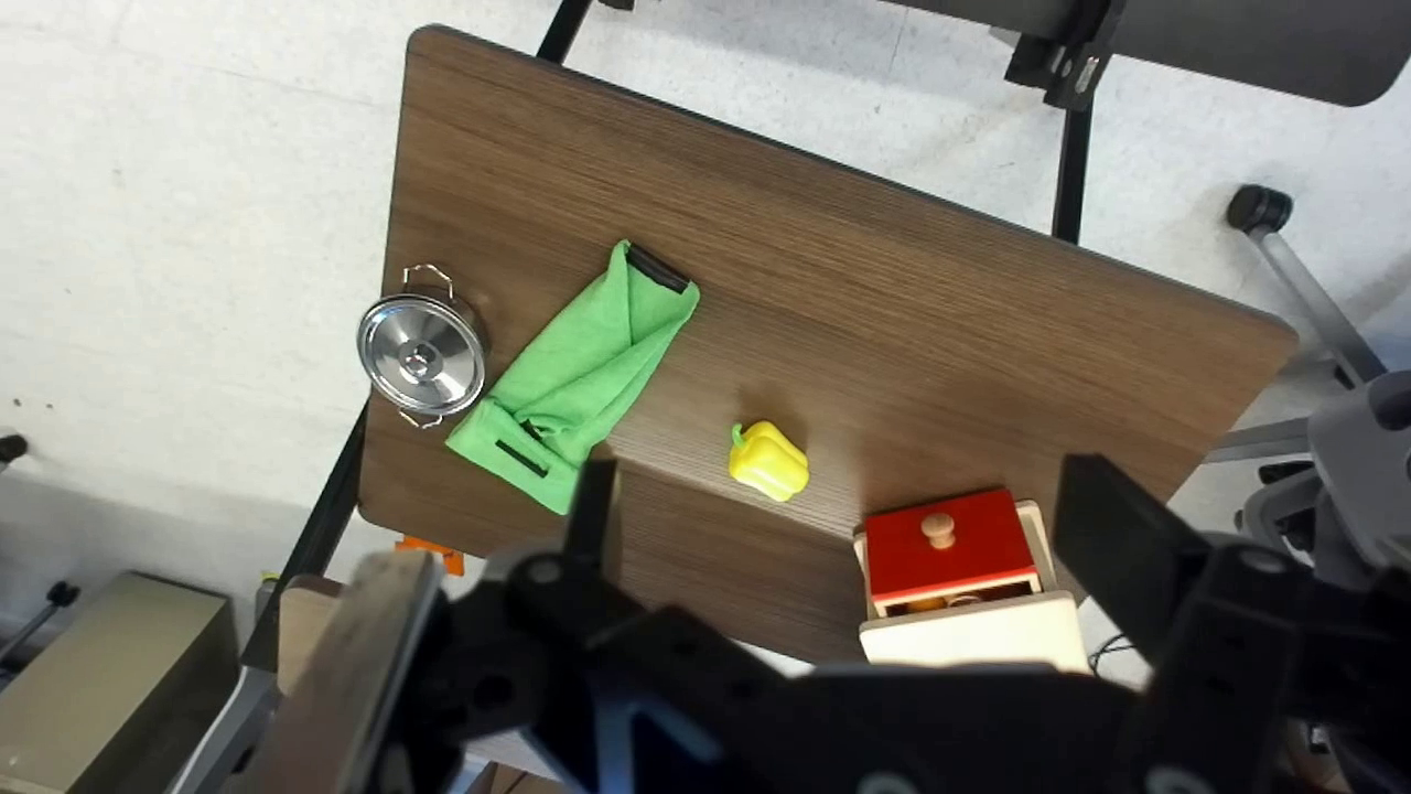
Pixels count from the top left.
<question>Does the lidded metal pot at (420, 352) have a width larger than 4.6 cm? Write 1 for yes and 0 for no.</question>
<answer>1</answer>
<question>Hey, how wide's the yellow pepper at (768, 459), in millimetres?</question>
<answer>The yellow pepper at (768, 459): about 49 mm.</answer>
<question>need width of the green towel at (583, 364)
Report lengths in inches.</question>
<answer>I'd say 3.6 in.</answer>
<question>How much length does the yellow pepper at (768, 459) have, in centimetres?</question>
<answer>6.9 cm end to end.</answer>
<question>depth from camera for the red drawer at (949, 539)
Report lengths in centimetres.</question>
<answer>Roughly 61.9 cm from the viewpoint.</answer>
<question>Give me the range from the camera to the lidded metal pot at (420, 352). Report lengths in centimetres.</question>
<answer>That's 60.4 cm.</answer>
